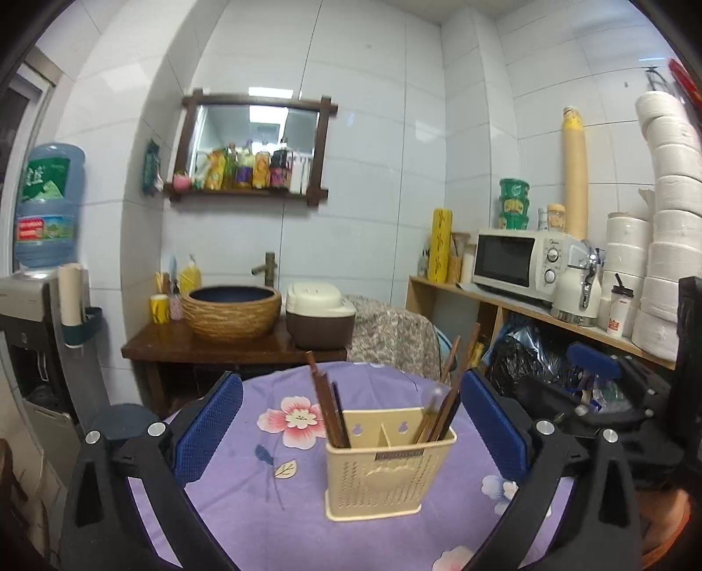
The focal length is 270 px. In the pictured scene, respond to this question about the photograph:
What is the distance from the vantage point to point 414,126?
4.230ft

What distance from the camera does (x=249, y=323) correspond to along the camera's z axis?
0.821 metres

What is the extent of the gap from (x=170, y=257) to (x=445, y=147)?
1.607 meters

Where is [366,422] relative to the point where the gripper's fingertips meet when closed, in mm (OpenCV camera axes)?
(18, 121, 174)

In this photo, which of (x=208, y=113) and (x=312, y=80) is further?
(x=312, y=80)

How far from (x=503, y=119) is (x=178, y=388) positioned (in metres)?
2.026

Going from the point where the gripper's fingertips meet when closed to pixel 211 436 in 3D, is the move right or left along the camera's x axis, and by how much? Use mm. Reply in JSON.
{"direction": "left", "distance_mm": 50}

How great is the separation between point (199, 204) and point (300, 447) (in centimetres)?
110.0

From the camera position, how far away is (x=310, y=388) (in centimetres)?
60.2

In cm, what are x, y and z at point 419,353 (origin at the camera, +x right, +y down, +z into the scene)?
(25.4, 22.1, 97.8)

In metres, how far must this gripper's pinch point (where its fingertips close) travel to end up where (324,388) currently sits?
0.101

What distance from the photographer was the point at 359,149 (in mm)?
1226

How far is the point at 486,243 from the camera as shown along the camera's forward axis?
3.408ft

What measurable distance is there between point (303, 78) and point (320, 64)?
14.4 cm

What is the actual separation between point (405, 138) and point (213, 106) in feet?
3.374

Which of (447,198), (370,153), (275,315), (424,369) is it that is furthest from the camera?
(447,198)

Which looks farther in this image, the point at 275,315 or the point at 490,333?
the point at 490,333

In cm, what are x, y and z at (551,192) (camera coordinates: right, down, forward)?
(96.9, -49.9, 97.3)

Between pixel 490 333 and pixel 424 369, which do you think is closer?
pixel 424 369

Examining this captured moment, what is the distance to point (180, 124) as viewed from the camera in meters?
0.899

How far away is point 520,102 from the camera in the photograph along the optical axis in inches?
39.93

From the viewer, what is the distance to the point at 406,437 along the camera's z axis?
12.35 inches

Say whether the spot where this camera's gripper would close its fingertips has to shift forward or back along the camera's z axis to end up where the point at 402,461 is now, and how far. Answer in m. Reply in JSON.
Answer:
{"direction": "forward", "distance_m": 0.115}

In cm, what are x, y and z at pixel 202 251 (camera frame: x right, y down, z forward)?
(-68.2, -19.8, 108.3)

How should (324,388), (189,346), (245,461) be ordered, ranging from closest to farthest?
(324,388) < (245,461) < (189,346)

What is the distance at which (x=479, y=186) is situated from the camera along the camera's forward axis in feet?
3.801

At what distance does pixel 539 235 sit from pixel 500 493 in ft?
2.725
